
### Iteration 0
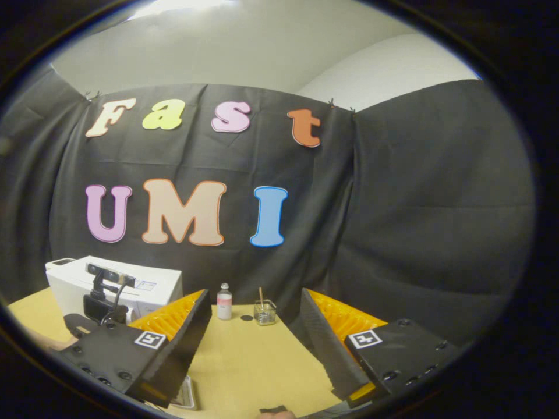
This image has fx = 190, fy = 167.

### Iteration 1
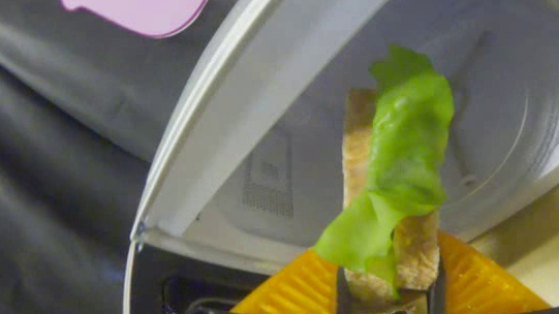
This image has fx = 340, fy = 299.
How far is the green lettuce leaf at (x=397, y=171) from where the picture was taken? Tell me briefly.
About 10.9 centimeters.
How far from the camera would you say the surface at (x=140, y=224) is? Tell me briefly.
About 19.7 centimeters.
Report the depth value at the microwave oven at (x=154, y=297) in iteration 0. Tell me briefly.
Close to 33.7 centimeters.
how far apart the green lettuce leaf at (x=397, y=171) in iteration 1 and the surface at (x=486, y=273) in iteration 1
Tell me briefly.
Approximately 5.3 centimeters.
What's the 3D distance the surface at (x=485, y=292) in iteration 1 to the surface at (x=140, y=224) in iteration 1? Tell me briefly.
Close to 19.0 centimeters.
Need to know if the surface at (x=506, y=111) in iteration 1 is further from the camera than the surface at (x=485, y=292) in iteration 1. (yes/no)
Yes.
